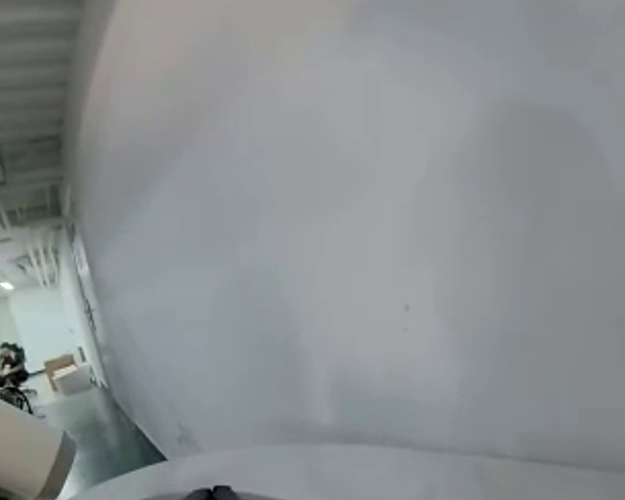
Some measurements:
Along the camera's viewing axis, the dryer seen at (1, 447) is 0.115 m out.
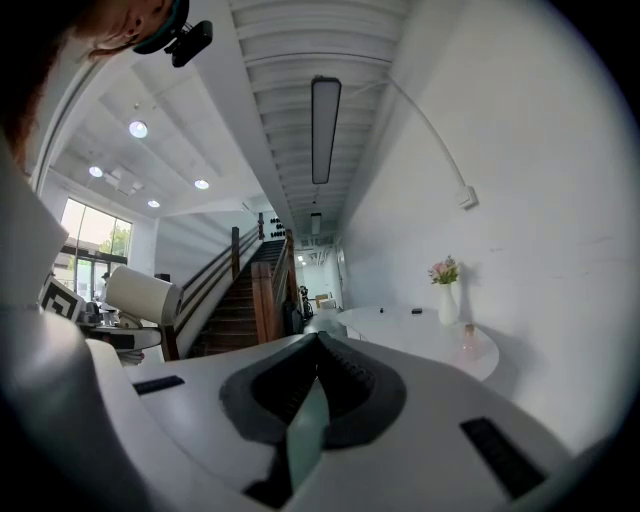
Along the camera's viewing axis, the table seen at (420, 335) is 0.561 m out.
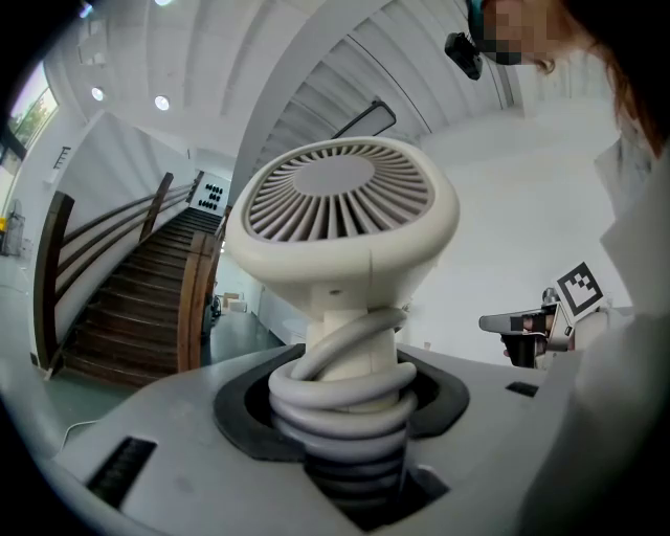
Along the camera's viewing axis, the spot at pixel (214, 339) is 2.051 m out.
